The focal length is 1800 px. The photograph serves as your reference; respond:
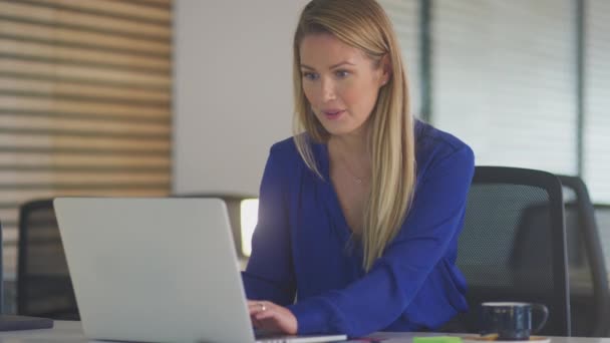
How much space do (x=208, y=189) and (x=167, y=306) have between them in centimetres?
550

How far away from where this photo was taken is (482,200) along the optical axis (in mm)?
3753

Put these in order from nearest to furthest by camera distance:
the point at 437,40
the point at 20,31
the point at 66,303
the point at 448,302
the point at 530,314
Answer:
the point at 530,314
the point at 448,302
the point at 66,303
the point at 20,31
the point at 437,40

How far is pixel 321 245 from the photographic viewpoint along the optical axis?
12.0ft

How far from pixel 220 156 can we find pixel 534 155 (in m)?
2.46

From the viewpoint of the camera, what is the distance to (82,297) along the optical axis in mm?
2894

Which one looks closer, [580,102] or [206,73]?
[206,73]

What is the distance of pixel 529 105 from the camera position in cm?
1000

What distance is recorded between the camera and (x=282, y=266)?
148 inches

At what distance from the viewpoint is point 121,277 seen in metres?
2.75

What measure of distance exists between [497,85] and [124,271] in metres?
7.19

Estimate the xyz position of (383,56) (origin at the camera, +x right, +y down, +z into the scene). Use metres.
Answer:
(0.16, -0.23, 3.60)

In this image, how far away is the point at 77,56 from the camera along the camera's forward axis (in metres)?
7.64

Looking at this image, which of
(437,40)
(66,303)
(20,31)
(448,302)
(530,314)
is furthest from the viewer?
(437,40)

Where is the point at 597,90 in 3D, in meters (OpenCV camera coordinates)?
(1.68, -0.46, 10.32)

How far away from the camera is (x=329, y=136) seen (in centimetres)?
382

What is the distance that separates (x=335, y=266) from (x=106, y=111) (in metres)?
4.32

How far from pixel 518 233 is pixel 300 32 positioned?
61cm

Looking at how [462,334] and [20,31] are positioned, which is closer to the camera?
[462,334]

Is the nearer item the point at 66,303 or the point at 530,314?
the point at 530,314

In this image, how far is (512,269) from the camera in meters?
3.70

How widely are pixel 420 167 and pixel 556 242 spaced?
0.32 metres

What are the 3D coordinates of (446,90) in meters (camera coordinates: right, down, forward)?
(0.76, -0.43, 9.59)
